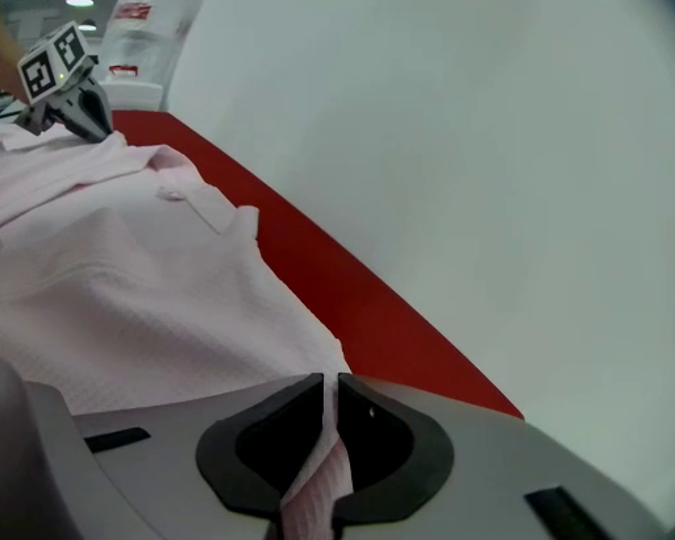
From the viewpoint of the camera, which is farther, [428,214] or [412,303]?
[412,303]

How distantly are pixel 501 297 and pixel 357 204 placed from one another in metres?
0.206

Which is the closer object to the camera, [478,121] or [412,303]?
[478,121]

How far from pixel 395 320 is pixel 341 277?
76mm

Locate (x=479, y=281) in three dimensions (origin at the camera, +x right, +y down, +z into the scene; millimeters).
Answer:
(161, 11, 200)

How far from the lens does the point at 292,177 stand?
0.289 meters

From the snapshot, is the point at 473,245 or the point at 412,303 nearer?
the point at 473,245

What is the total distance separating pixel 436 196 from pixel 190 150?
416 mm

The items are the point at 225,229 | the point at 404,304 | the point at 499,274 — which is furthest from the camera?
the point at 404,304

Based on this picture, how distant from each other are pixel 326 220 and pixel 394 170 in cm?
11.2

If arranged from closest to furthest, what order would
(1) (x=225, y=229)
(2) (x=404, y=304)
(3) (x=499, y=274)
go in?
(1) (x=225, y=229) < (3) (x=499, y=274) < (2) (x=404, y=304)

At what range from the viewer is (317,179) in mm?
270

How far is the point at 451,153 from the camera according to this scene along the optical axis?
183 millimetres

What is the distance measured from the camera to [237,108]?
1.008 feet

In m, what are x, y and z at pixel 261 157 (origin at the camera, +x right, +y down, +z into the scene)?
(-0.131, -0.198, 0.309)

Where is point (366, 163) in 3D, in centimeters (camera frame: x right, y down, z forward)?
(3.7, -13.2, 23.2)

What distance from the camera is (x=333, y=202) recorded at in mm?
268

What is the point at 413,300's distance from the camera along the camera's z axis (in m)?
0.244

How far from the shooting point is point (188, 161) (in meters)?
0.204

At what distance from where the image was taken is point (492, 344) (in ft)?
0.666

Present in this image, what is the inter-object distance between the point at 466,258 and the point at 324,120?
0.832ft

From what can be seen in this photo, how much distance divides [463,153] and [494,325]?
0.197m

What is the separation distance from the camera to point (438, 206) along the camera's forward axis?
205mm
